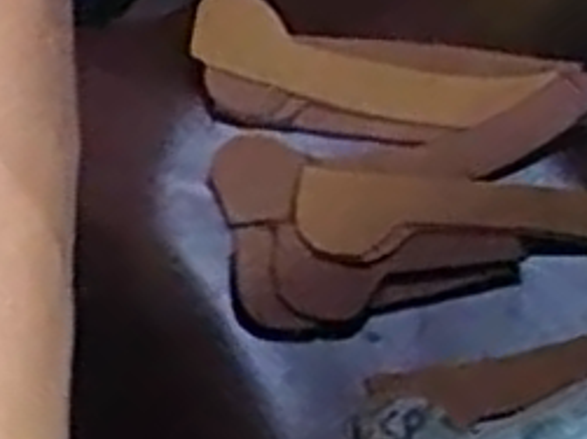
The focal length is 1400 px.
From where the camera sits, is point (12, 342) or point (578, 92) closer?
point (12, 342)

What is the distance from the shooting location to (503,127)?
80.9 cm

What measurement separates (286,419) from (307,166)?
5.52 inches

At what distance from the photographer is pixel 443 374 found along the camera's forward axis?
0.73 metres

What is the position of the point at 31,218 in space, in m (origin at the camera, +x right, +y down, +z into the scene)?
(-0.045, 0.000, 0.240)

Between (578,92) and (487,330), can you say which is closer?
(487,330)

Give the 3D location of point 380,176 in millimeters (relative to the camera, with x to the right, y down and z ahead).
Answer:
(47, -23, 777)

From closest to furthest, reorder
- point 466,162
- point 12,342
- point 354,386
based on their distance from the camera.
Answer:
1. point 12,342
2. point 354,386
3. point 466,162

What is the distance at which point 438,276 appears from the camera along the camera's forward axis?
756 mm

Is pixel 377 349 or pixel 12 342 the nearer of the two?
pixel 12 342

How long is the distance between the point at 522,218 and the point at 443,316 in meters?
0.07

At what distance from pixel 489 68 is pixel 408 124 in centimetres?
6.5

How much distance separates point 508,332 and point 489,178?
101mm

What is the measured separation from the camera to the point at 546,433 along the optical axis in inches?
16.43

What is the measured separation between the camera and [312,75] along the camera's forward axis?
0.80m

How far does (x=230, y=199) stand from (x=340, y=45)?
0.12 metres

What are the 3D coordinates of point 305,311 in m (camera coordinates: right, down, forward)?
(0.006, 0.049, 0.742)

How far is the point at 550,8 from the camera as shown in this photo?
1437 millimetres

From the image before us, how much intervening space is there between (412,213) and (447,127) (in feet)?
0.23

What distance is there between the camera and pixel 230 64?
803 millimetres

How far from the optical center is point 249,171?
77.9cm

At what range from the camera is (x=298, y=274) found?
2.461 feet

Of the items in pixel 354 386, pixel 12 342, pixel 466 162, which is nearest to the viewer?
pixel 12 342
